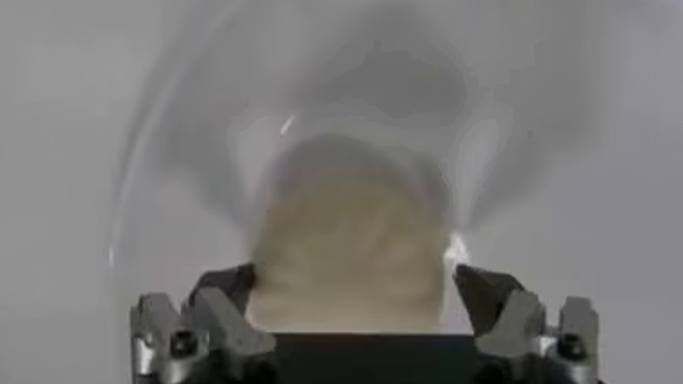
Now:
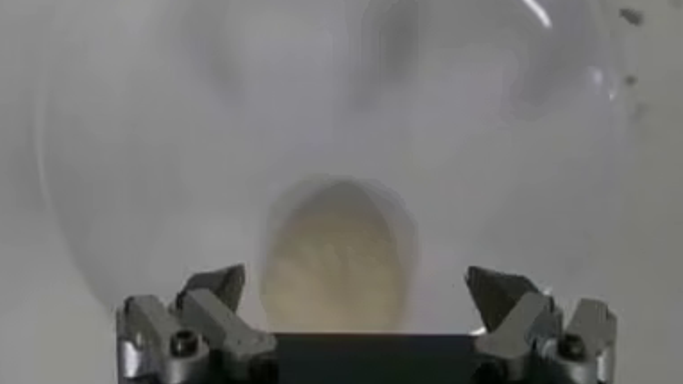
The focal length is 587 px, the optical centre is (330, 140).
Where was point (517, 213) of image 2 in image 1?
out of view
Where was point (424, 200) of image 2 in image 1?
[617, 363]
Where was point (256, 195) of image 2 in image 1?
hidden
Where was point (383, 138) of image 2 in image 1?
[554, 289]
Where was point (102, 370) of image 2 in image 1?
out of view
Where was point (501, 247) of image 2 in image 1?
out of view
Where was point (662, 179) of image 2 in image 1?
out of view
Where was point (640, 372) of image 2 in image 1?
out of view
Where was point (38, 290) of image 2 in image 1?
out of view
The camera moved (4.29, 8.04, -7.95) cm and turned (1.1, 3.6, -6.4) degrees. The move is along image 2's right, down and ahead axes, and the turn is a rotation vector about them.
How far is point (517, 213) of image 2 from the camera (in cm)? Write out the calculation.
In image 1: out of view, so can't triangulate
Estimated depth ≈ 34.2 cm
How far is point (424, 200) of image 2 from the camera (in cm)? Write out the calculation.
In image 1: (617, 363)
Lens distortion: small
Without the rotation = (617, 363) rotated by (-1.1, -3.6, 6.4) degrees = (548, 398)
Parallax in y = 398 − 200 = 198 px
Pixels from centre = 398 − 140 = 258 px
Depth = (focal length × move down − pixels from centre × move ahead) ÷ parallax = (587 × 8.04 − 258 × (-7.95)) ÷ 198 = (4719.48 − (-2051.1)) ÷ 198 = 6770.58 ÷ 198 = 34.2 cm
